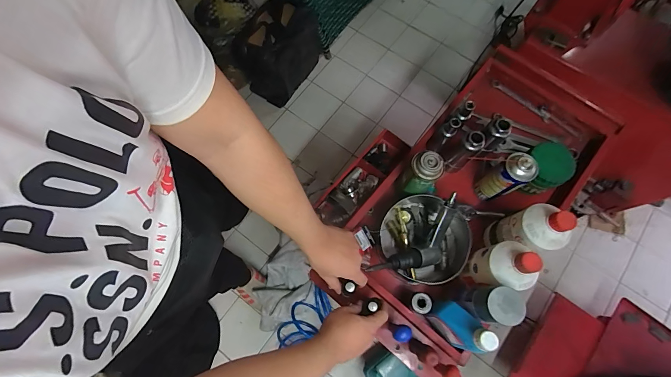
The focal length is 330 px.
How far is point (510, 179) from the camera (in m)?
0.708
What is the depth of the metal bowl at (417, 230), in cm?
74.8
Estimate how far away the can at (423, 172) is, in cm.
72.3
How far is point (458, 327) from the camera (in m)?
0.593
